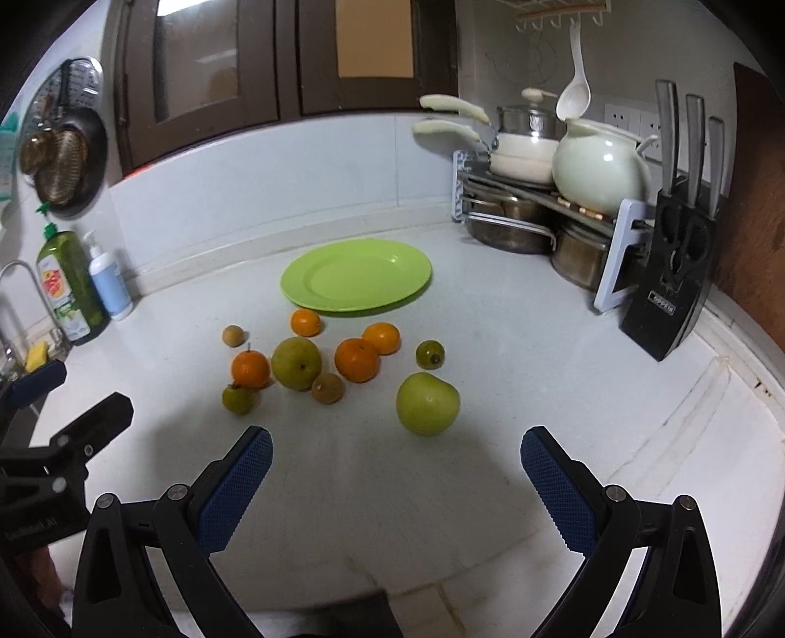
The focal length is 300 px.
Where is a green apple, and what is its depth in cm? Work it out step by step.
Pixel: (428, 403)
Edges: (398, 390), (454, 421)
Size in pixels = √((454 - 398)² + (421 - 390)²) = 64 px
Real size ≈ 4.9 cm
Distance = focal length × real size / size in pixels = 300 × 4.9 / 64 = 23.0 cm
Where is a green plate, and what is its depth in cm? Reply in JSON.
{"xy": [356, 275], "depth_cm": 44.4}
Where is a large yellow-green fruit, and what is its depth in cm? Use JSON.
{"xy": [297, 363], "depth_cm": 25.4}
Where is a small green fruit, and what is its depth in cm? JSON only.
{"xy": [239, 398], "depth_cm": 24.4}
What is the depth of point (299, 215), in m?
0.532
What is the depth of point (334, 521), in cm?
18.0
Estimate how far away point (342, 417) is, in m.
0.252
